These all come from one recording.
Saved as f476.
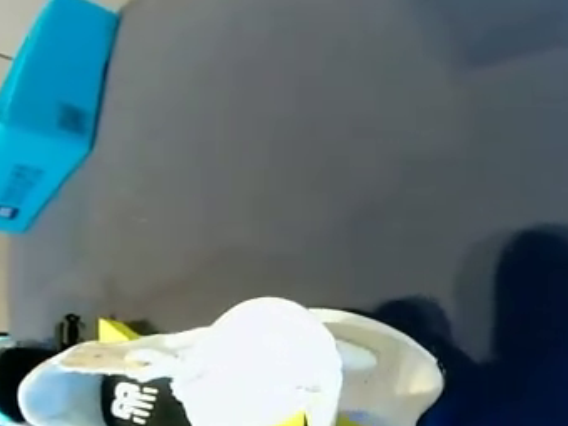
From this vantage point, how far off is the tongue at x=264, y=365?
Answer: Roughly 11.4cm.
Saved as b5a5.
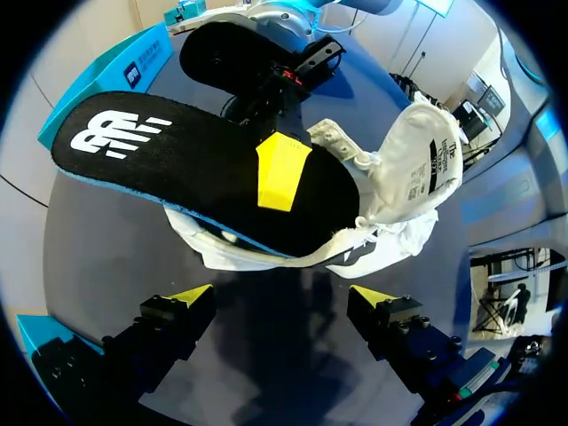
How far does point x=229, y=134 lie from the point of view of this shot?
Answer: Roughly 9.2cm.
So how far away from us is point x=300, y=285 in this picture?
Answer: Roughly 19.7cm.
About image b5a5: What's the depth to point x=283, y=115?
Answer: Roughly 9.5cm.
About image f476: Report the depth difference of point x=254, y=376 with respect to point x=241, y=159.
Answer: Roughly -14.1cm.
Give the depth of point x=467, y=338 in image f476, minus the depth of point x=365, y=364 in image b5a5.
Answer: -2.3cm.
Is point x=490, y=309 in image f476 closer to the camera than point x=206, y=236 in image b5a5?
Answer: No.
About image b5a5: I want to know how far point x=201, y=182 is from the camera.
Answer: Roughly 8.0cm.
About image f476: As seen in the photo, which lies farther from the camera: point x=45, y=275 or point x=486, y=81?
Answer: Point x=45, y=275.
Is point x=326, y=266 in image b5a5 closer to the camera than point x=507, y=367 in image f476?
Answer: No.
